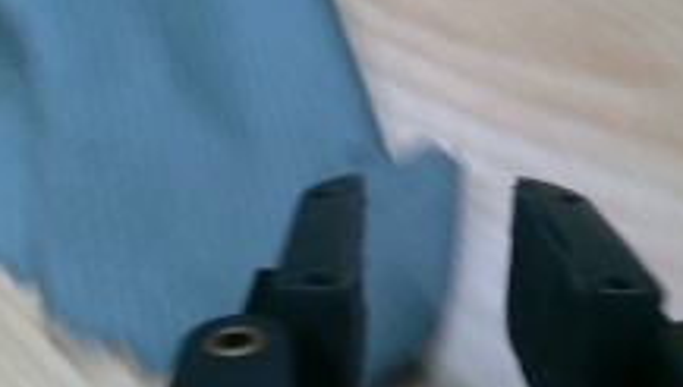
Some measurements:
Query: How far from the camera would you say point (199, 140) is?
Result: 0.140 m
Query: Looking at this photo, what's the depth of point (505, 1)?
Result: 0.180 m
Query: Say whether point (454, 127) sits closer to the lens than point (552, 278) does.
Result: nope
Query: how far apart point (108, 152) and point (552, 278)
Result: 0.092 m
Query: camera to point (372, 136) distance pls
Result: 0.147 m
